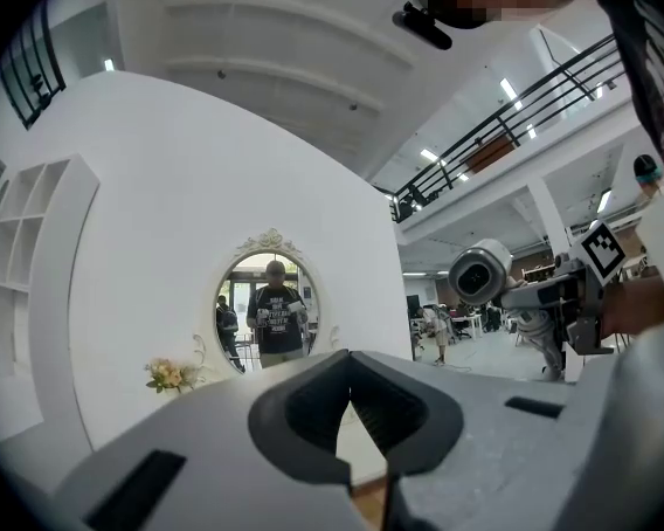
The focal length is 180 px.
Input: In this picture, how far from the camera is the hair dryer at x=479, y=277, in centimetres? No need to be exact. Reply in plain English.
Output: The camera is separated from the hair dryer at x=479, y=277 by 18 cm.
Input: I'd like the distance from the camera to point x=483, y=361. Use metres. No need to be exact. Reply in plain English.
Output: The z-distance from the camera to point x=483, y=361 is 2.73 m.
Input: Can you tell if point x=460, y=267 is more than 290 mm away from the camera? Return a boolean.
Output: False
